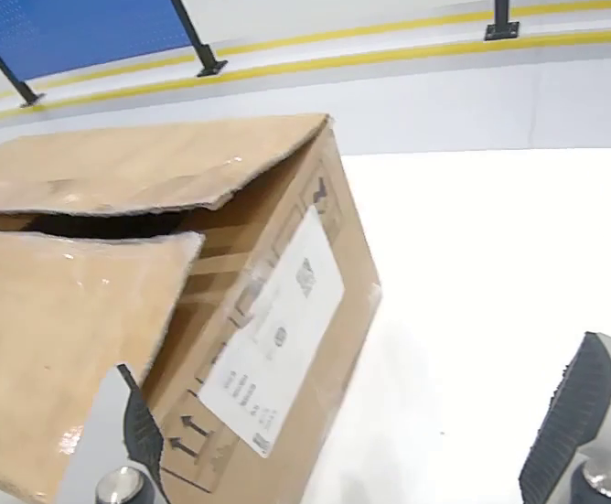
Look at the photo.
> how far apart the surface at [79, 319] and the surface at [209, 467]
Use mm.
I'd say 88 mm.
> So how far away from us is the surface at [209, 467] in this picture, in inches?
Around 8.0 in.
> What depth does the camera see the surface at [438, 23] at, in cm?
The depth is 207.0 cm.
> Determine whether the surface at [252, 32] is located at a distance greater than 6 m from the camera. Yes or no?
no
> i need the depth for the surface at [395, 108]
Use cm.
Close to 179.9 cm.
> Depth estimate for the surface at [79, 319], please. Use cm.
Its depth is about 20.5 cm.
